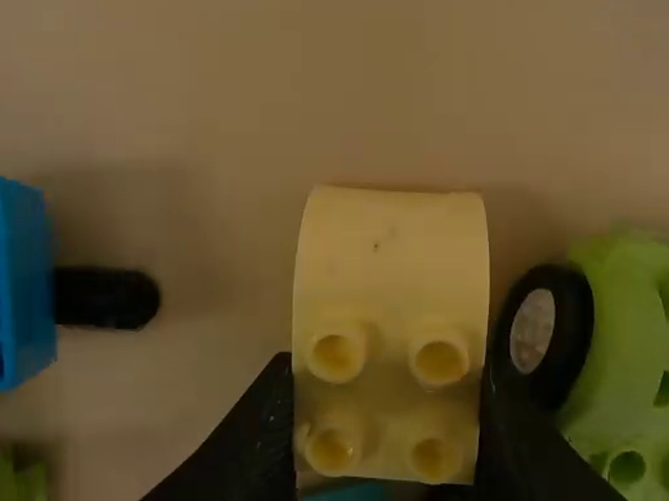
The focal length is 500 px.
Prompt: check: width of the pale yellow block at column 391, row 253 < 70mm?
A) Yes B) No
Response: A

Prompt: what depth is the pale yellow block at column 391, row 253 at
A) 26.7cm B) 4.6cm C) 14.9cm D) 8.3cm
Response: D

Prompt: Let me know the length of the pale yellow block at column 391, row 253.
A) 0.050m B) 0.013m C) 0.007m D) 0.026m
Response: A

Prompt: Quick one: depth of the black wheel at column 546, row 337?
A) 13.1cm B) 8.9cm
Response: B

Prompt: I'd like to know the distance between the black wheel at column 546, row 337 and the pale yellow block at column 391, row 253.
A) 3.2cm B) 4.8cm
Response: A

